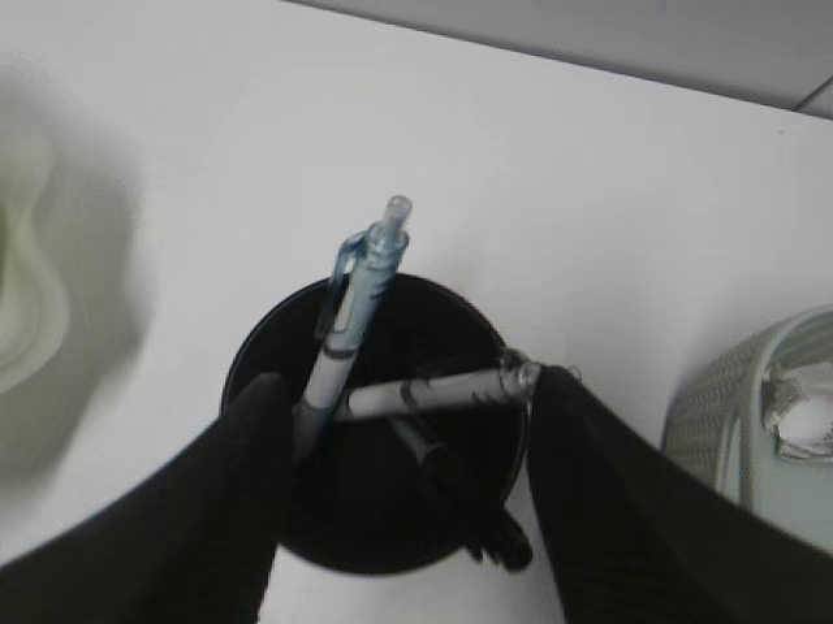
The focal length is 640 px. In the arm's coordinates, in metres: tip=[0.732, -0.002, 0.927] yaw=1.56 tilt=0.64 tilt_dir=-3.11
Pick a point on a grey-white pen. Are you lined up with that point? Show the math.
Grey-white pen: pixel (436, 391)
Going straight down, the gripper lands at: (417, 422)
Gap right in the image ≈ 0.005 m
Gap up in the image ≈ 0.008 m
Image right, in the arm's axes = (cos(yaw), sin(yaw)) = (cos(1.56), sin(1.56)) = (0.011, 1.000)
Image up, in the arm's axes = (-sin(yaw), cos(yaw)) = (-1.000, 0.011)
Move = gap right × image right + gap up × image up = 0.005 × (0.011, 1.000) + 0.008 × (-1.000, 0.011) = (-0.008, 0.005) m
Goal = tip + move = (0.732, -0.002) + (-0.008, 0.005) = (0.724, 0.003) m
Distance to move = √((-0.008)² + 0.005²) = 0.009 m
Lined up (within 0.02 m)? 0.009 < 0.02, so yes
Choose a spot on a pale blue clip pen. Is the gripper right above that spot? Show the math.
Pale blue clip pen: pixel (352, 324)
Going straight down, the gripper lands at: (417, 422)
Gap right in the image ≈ -0.018 m
Gap up in the image ≈ 0.027 m
Image right, in the arm's axes = (cos(yaw), sin(yaw)) = (cos(1.56), sin(1.56)) = (0.011, 1.000)
Image up, in the arm's axes = (-sin(yaw), cos(yaw)) = (-1.000, 0.011)
Move = gap right × image right + gap up × image up = -0.018 × (0.011, 1.000) + 0.027 × (-1.000, 0.011) = (-0.027, -0.018) m
Goal = tip + move = (0.732, -0.002) + (-0.027, -0.018) = (0.705, -0.020) m
Distance to move = √((-0.027)² + (-0.018)²) = 0.032 m
Lined up (within 0.02 m)? 0.032 ≥ 0.02, so no
